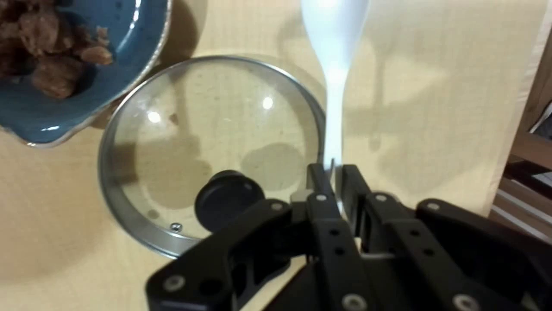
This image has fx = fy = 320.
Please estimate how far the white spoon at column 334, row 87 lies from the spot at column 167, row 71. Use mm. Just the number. 165
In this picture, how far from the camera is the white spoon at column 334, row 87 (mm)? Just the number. 159
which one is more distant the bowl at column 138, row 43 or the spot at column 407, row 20 spot at column 407, row 20
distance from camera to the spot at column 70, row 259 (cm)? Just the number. 33
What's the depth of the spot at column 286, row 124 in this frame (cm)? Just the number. 31
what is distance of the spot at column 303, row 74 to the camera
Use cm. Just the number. 29
